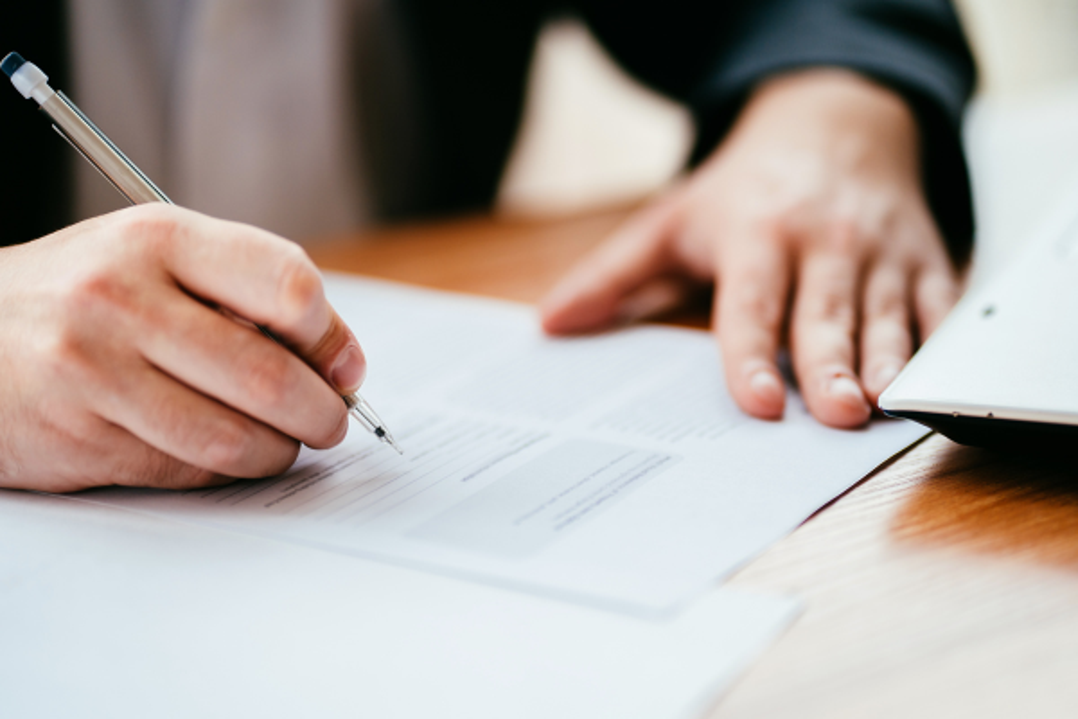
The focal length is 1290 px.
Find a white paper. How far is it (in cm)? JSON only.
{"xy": [543, 457], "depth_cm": 41.8}
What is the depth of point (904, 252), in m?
0.539
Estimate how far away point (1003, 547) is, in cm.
35.4
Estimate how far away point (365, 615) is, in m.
0.342
